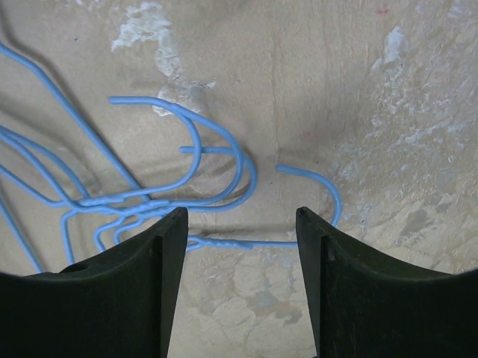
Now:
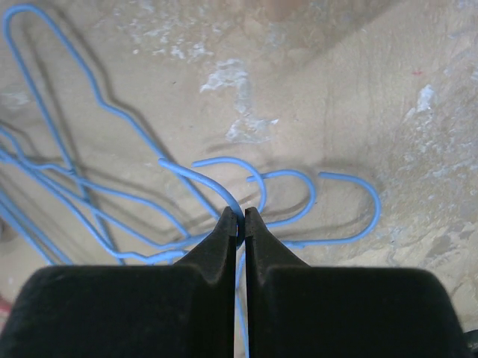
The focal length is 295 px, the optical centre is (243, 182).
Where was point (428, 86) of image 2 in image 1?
[396, 29]
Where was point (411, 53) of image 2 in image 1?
out of view
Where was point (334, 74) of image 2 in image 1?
[280, 18]
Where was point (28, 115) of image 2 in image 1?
out of view
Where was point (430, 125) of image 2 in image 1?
[400, 80]
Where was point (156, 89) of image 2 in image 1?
[54, 50]
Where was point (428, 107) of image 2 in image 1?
[397, 56]
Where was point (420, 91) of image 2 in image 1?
[387, 35]
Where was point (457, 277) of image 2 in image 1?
[434, 255]
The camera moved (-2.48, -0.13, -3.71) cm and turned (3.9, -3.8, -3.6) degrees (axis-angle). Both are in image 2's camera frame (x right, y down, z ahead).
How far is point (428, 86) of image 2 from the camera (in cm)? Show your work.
Same point in image 1: (396, 29)
Lens distortion: small
Corrected for the turn = (396, 29) rotated by (-3.9, 3.8, 3.6) degrees = (425, 59)
Disparity in y = 59 - 86 = -27 px
Pixels from centre = 59 - 182 = -123 px
Depth = (focal length × move down - pixels from centre × move ahead) / disparity = (295 × (-0.13) - (-123) × (-3.71)) / (-27) = (-38.35 - 456.33) / (-27) = -494.68 / (-27) = 18.3 cm
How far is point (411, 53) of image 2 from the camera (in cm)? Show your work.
Same point in image 1: out of view, so can't triangulate
Estimated depth ≈ 17.3 cm
